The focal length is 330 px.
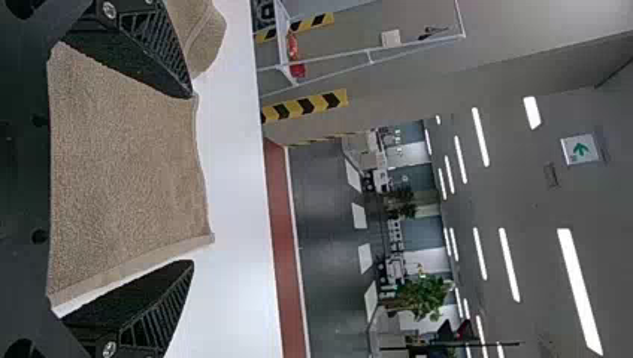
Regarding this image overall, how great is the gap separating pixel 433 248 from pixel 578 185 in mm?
7072

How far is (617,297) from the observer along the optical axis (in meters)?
2.807

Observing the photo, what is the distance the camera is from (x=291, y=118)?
2.488 m

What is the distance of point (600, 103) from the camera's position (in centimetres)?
258.7

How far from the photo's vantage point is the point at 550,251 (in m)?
4.007

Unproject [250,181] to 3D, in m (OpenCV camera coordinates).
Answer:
(-0.126, 0.006, 0.576)

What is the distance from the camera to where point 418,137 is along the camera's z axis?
9875mm

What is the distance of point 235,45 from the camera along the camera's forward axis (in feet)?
1.992

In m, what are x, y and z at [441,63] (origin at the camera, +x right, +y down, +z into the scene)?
(0.793, -0.757, 2.136)

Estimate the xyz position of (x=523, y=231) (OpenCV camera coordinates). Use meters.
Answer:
(3.036, 0.819, 4.839)

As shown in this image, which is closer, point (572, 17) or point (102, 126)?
point (102, 126)

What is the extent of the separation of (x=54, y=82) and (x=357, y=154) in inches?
309.57

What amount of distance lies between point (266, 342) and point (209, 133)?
350 mm

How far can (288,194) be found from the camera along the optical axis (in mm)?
3227

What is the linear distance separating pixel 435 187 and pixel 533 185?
5790 millimetres

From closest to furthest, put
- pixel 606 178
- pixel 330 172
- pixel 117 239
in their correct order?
1. pixel 117 239
2. pixel 606 178
3. pixel 330 172

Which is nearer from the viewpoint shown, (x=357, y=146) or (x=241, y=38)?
(x=241, y=38)

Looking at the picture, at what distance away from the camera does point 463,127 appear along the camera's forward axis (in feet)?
24.469

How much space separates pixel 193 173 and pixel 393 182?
33.218 ft

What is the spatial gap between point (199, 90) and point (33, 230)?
1.333ft

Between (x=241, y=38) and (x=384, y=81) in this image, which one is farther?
(x=384, y=81)

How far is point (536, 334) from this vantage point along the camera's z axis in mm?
5001

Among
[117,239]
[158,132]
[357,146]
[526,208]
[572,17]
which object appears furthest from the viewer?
[357,146]
